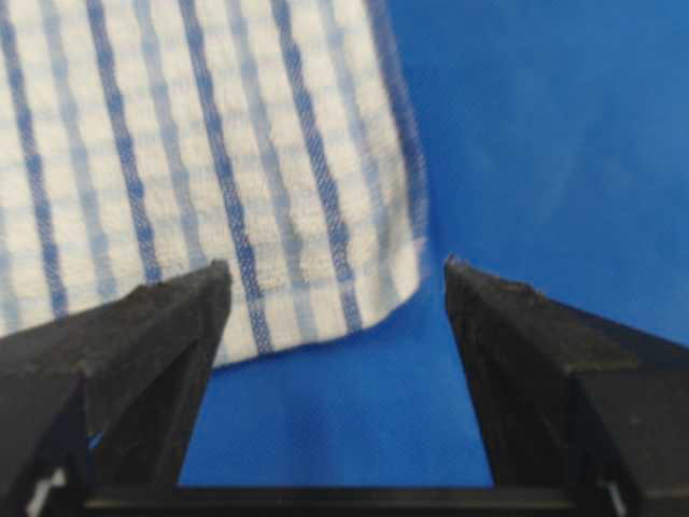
Question: What distance is pixel (647, 58) from the camera at? Report lengths in cm.
Answer: about 21.4 centimeters

Question: What distance is pixel (618, 139) from the camera at? Report lengths in cm.
Answer: about 21.1 centimeters

Question: What distance is pixel (564, 268) from the camera at? Report lengths in cm.
Answer: about 20.7 centimeters

Question: What distance is pixel (281, 311) from the camera at? Report lengths in cm.
Answer: about 19.9 centimeters

Question: What distance is pixel (552, 23) from the camera at? Report lengths in cm.
Answer: about 21.2 centimeters

